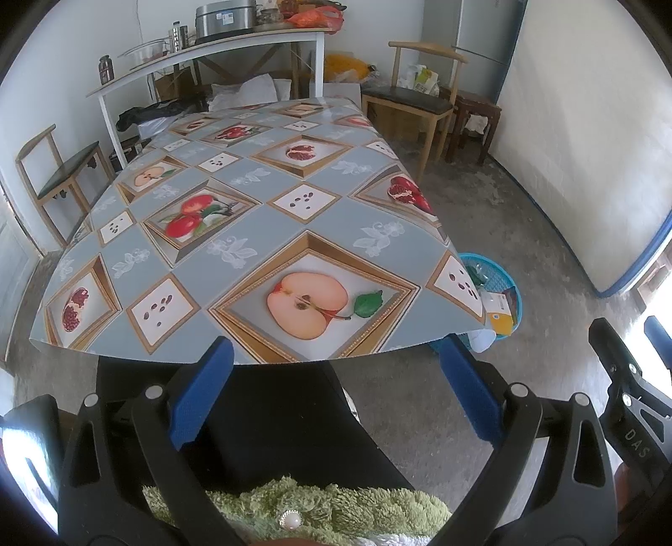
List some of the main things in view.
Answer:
Table with patterned cover, wooden chairs, blue basket, green fluffy cloth, metal pot
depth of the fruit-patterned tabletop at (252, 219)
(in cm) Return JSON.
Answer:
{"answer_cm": 29.8}
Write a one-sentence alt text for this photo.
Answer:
A table with a fruit-patterned cover stands in a room with wooden chairs and a concrete-looking floor, seen past dark gripper jaws with blue pads.
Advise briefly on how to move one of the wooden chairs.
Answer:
Grip the backrest firmly and lift, don't drag.
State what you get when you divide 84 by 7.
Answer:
Dividing 84 by 7 gives 12.
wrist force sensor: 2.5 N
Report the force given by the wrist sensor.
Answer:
2.5 N
